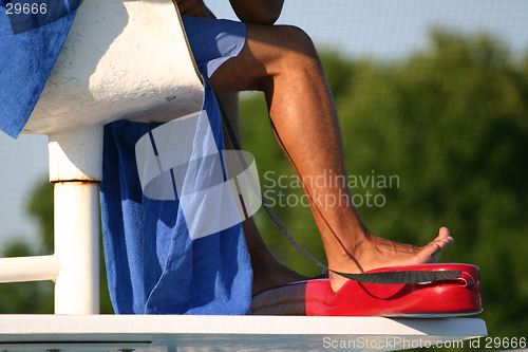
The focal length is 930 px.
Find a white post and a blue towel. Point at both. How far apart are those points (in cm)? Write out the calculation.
White post: at (76, 218), depth: about 182.7 cm
Blue towel: at (163, 225), depth: about 195.1 cm
Offset in the image plane: about 15.8 cm
Depth offset = 195.1 - 182.7 = 12.4 cm
Distance = sqrt(offset in the image plane^2 + depth offset^2) = sqrt(15.8^2 + 12.4^2) = 20.1 cm
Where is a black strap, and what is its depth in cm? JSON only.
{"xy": [350, 276], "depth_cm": 174.8}
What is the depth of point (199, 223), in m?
1.801
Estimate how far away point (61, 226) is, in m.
1.829
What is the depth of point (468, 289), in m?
1.693
